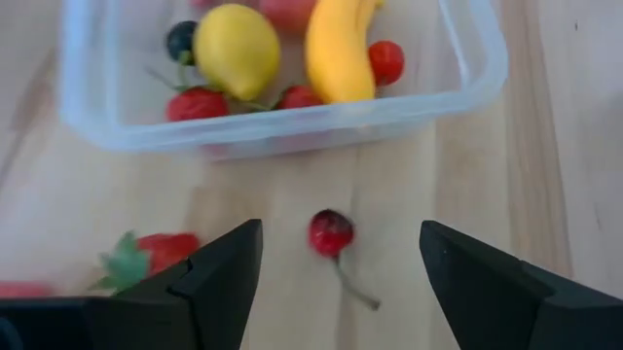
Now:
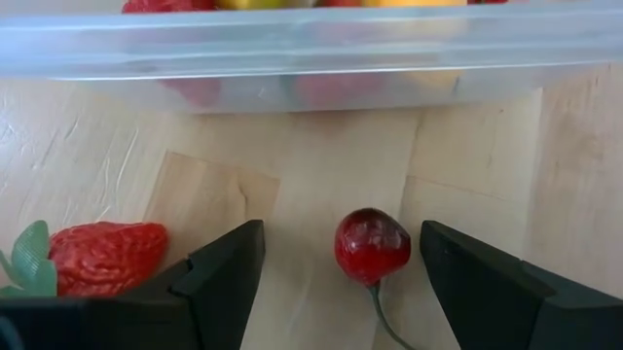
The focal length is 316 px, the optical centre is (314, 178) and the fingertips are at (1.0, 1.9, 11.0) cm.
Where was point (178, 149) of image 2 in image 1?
[202, 184]
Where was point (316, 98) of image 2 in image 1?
[291, 146]
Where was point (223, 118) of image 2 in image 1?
[232, 161]
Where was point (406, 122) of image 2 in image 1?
[349, 153]
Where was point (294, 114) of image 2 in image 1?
[277, 155]
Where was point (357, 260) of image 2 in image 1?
[321, 243]
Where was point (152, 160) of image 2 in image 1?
[185, 193]
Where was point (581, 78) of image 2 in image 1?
[456, 116]
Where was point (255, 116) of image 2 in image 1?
[252, 158]
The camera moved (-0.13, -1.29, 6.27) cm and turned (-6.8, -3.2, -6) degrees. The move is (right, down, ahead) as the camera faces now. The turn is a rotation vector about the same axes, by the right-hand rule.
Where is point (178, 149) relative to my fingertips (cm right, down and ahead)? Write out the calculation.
Same point in image 1: (202, 184)
Lens distortion: small
Corrected for the turn = (202, 184) rotated by (6.8, 3.2, 6) degrees = (223, 136)
Shift in x = 223 - 178 = 45 px
Pixels from centre = 223 - 314 = -91 px
Depth = (focal length * move right - pixels from centre * move ahead) / shift = (316 * (-0.13) - (-91) * 6.27) / 45 = (-41.08 - (-570.57)) / 45 = 529.49 / 45 = 11.8 cm
Right of the camera = (x - centre x) * depth / focal length = (178 - 314) * 11.8 / 316 = -5.1 cm
Down from the camera = (y - centre y) * depth / focal length = (149 - 178) * 11.8 / 316 = -1.1 cm
From the fingertips = (right, down, depth) - fingertips = (-5.1, -1.1, 11.8) - (1.0, 1.9, 11.0) = (-6.1, -3.0, 0.8) cm
If I closed now, would that point be between the fingertips? no
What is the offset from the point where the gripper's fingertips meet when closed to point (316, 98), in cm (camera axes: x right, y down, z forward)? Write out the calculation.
Same point in image 1: (291, 146)
Lens distortion: small
Corrected for the turn = (291, 146) rotated by (6.8, 3.2, 6) degrees = (314, 106)
Shift in y = 106 - 98 = 8 px, too small to triangulate
Estimated depth ≈ 10.5 cm
Right of the camera = (x - centre x) * depth / focal length = (316 - 314) * 10.5 / 316 = 0.1 cm
Down from the camera = (y - centre y) * depth / focal length = (98 - 178) * 10.5 / 316 = -2.7 cm
From the fingertips = (right, down, depth) - fingertips = (0.1, -2.7, 10.5) - (1.0, 1.9, 11.0) = (-0.9, -4.6, -0.5) cm
If I closed now, would that point be between the fingertips? no
